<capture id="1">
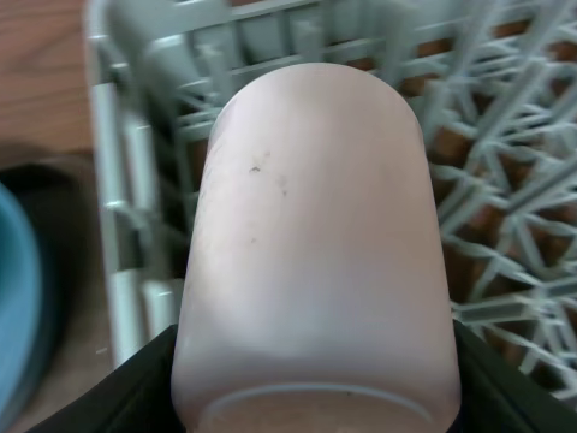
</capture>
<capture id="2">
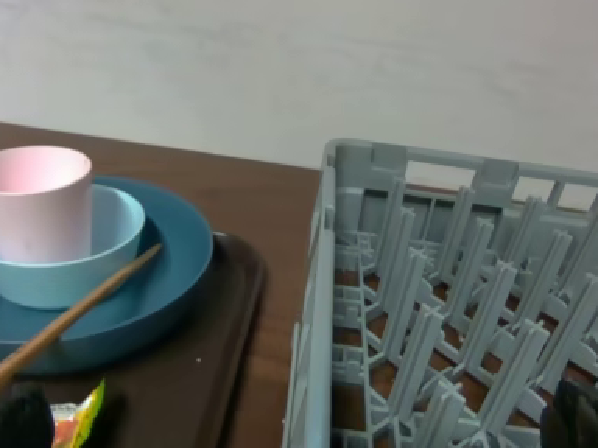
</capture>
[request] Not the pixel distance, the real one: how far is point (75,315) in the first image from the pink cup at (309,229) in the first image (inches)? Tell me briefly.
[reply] About 9.5 in.
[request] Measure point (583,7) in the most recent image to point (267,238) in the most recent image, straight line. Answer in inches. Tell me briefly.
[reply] Best guess: 15.2 in.
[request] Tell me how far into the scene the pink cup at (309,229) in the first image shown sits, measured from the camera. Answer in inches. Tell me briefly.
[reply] Around 3.0 in.
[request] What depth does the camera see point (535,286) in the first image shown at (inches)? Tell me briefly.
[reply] It's roughly 8.6 in from the lens.
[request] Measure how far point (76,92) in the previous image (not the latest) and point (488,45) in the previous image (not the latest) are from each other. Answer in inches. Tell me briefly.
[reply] It's about 12.5 in.
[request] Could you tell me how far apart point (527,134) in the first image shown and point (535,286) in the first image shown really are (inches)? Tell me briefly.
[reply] Around 4.0 in, point to point.
